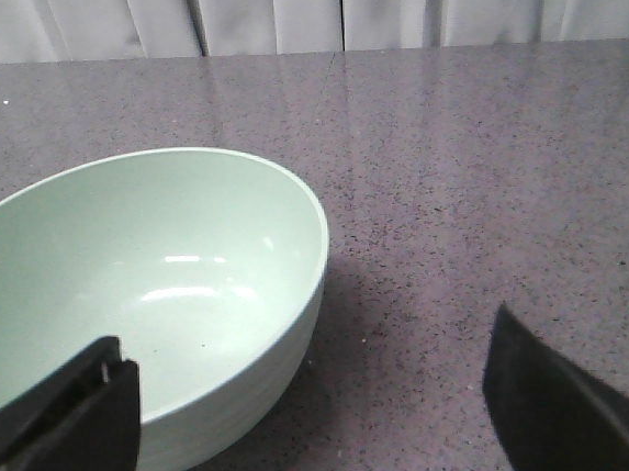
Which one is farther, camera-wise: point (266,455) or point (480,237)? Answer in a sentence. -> Of point (266,455) and point (480,237), the more distant from the viewpoint is point (480,237).
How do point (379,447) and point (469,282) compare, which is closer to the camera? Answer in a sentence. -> Out of point (379,447) and point (469,282), closest to the camera is point (379,447).
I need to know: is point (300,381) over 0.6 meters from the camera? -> no
